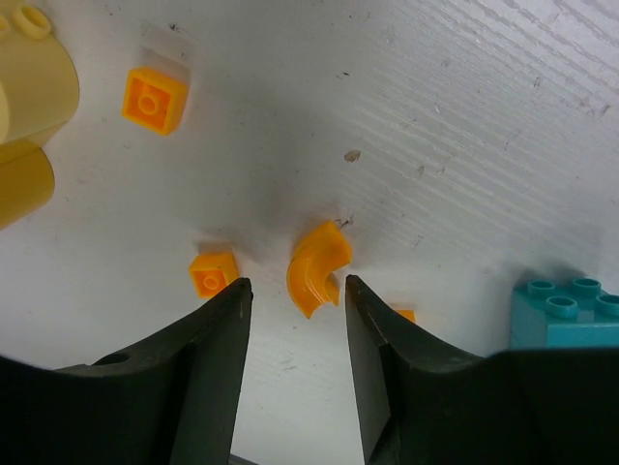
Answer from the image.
Please verify whether the lens is less than 40 centimeters from the point at (x=62, y=238). Answer yes or no.
Answer:
Yes.
whats closer to the camera the point at (x=239, y=441) or the point at (x=571, y=76)
Answer:
The point at (x=571, y=76).
What's the depth to the point at (x=98, y=116)?
Answer:
13.6 centimeters.
Say the depth of the point at (x=226, y=172).
Answer:
14.2 centimeters.
